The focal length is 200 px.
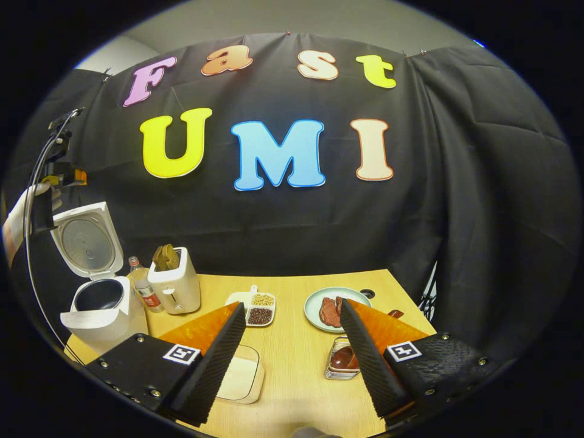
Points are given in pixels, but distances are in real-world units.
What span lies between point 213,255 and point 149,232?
33.8 cm

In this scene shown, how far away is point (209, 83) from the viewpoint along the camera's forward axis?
0.586 meters

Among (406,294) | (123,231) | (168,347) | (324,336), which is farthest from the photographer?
(123,231)

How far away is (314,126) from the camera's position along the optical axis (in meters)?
0.684

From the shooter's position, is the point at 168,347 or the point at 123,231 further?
the point at 123,231

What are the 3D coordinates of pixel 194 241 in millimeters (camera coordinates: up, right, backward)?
(-104, -408, -755)

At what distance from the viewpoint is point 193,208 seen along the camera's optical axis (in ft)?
2.368

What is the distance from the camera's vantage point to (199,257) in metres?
0.773

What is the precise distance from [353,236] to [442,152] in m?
0.629

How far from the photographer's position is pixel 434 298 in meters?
0.739

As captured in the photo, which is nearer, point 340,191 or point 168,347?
point 168,347

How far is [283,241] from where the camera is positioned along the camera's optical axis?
791 mm

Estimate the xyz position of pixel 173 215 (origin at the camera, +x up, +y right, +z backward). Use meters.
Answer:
(0.021, -0.493, -0.718)

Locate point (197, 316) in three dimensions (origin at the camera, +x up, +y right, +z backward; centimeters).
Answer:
(-33.4, -28.7, -47.9)

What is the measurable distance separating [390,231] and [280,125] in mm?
687

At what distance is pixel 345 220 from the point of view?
787 mm

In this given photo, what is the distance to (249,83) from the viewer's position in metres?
0.609

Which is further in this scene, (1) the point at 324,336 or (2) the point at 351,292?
(2) the point at 351,292

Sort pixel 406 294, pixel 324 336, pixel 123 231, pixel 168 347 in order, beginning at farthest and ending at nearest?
pixel 123 231 > pixel 406 294 > pixel 324 336 > pixel 168 347

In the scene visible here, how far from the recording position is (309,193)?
29.57 inches

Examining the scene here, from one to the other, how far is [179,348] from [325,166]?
29.71 inches

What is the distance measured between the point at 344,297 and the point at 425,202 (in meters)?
0.617

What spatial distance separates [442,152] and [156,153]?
49.28 inches
